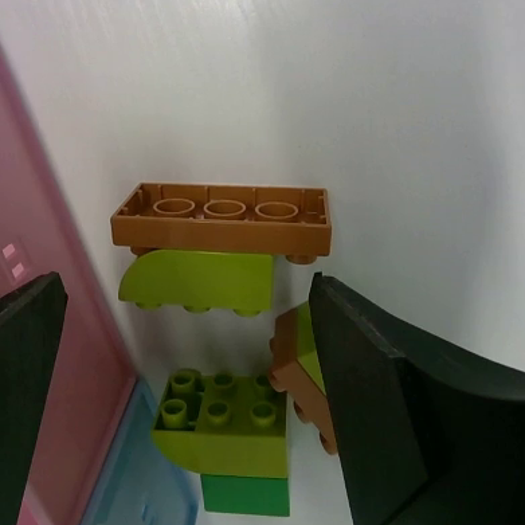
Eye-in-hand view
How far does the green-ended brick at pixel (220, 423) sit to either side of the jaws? Right 1.1 cm
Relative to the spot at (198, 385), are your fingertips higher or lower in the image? Higher
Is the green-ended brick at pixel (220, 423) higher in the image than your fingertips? No
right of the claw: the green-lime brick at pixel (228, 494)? Yes
